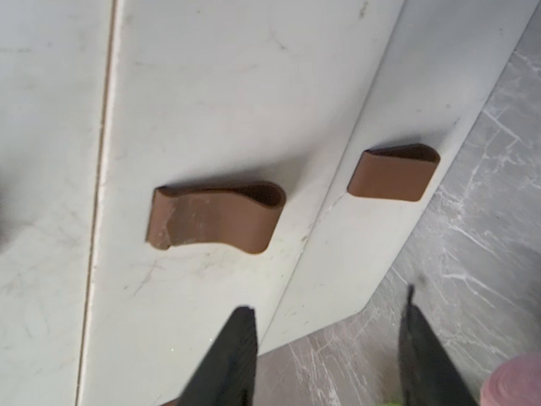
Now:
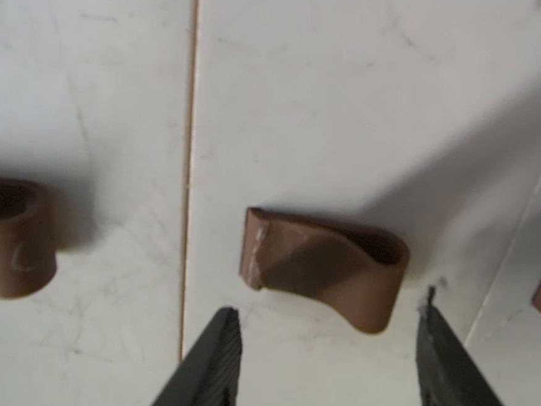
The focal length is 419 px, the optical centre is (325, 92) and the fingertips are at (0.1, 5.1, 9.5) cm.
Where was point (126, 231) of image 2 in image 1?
[36, 228]
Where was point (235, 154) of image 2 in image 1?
[146, 149]
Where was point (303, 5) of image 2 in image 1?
[206, 27]
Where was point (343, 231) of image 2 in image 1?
[237, 188]
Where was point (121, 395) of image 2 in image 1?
[21, 373]
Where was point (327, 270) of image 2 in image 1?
[224, 219]
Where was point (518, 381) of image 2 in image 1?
[339, 245]
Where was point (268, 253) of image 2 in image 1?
[176, 221]
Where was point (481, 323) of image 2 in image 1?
[321, 215]
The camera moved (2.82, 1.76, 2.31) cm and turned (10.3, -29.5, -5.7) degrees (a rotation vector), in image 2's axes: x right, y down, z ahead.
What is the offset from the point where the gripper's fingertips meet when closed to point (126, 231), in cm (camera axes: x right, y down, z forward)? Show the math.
In image 1: (36, 228)
Lens distortion: small
Corrected for the turn = (36, 228) rotated by (-10.3, 29.5, 5.7) degrees = (266, 267)
Disparity in x = 266 - 126 = 140 px
Pixels from centre = 266 - 325 = -59 px
Depth = (focal length * move right - pixels from centre * move ahead) / disparity = (419 * 2.82 - (-59) * 2.31) / 140 = (1181.58 - (-136.29)) / 140 = 1317.87 / 140 = 9.4 cm
Right of the camera ~ -4.5 cm
Down from the camera ~ 2.9 cm
Offset = (right, down, depth) - fingertips = (-4.5, 2.9, 9.4) - (0.1, 5.1, 9.5) = (-4.6, -2.2, -0.1) cm
If I closed now, would that point be between the fingertips? no
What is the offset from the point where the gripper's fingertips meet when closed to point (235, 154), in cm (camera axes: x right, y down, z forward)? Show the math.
In image 1: (146, 149)
Lens distortion: small
Corrected for the turn = (146, 149) rotated by (-10.3, 29.5, 5.7) degrees = (361, 215)
Disparity in x = 361 - 235 = 126 px
Pixels from centre = 361 - 325 = 36 px
Depth = (focal length * move right - pixels from centre * move ahead) / disparity = (419 * 2.82 - 36 * 2.31) / 126 = (1181.58 - 83.16) / 126 = 1098.42 / 126 = 8.7 cm
Right of the camera = (x - centre x) * depth / focal length = (235 - 325) * 8.7 / 419 = -1.9 cm
Down from the camera = (y - centre y) * depth / focal length = (154 - 92) * 8.7 / 419 = 1.3 cm
Offset = (right, down, depth) - fingertips = (-1.9, 1.3, 8.7) - (0.1, 5.1, 9.5) = (-2.0, -3.8, -0.8) cm
If I closed now, would that point be between the fingertips? no
